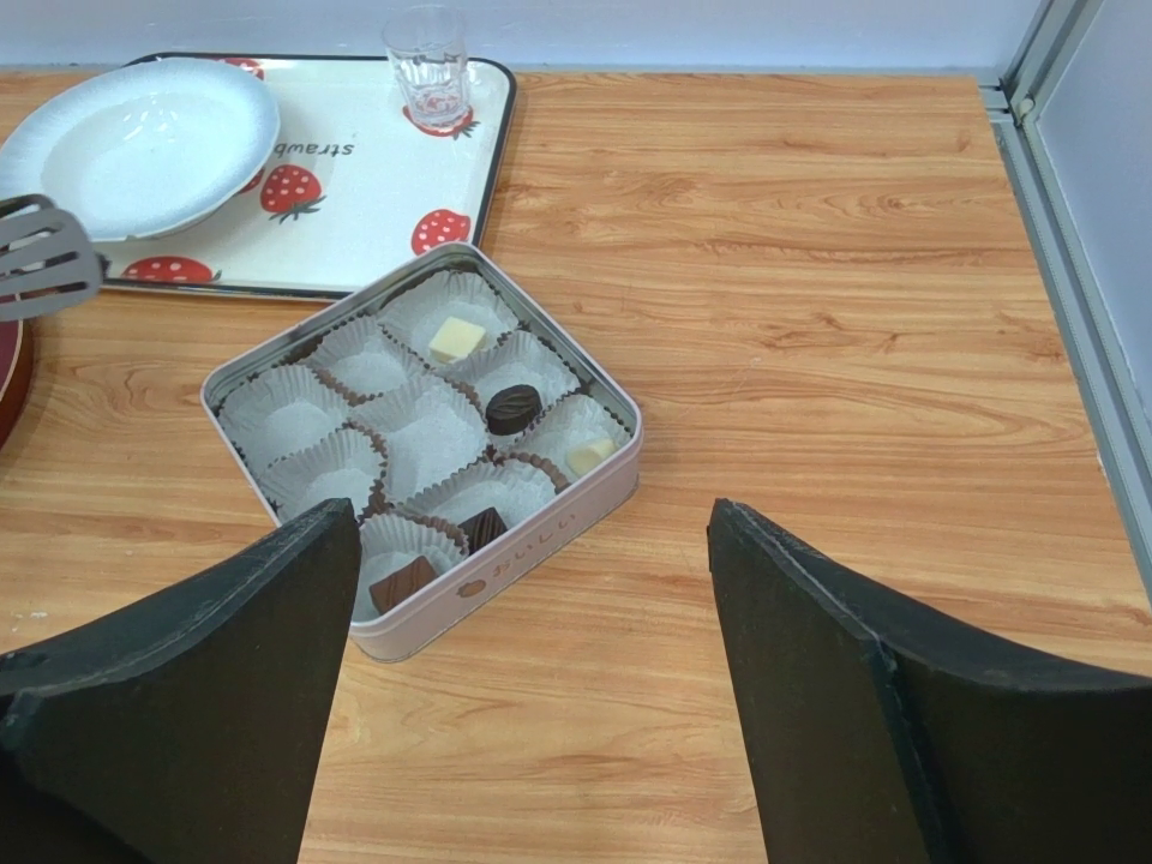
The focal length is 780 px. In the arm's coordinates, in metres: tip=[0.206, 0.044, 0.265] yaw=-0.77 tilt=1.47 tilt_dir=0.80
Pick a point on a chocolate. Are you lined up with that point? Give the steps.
Chocolate: pixel (515, 406)
Spot straight below the gripper: (564, 767)
Gap right in the picture ≈ -0.023 m
Gap up in the picture ≈ 0.188 m
Picture right, in the arm's axes = (cos(yaw), sin(yaw)) = (cos(-0.77), sin(-0.77)) = (0.718, -0.696)
Picture up, in the arm's axes = (-sin(yaw), cos(yaw)) = (0.696, 0.718)
Move = gap right × picture right + gap up × picture up = -0.023 × (0.718, -0.696) + 0.188 × (0.696, 0.718) = (0.114, 0.151) m
New position = tip + move = (0.206, 0.044) + (0.114, 0.151) = (0.320, 0.195) m
Distance to move = √(0.114² + 0.151²) = 0.189 m
Lined up (within 0.02 m)? 0.189 ≥ 0.02, so no
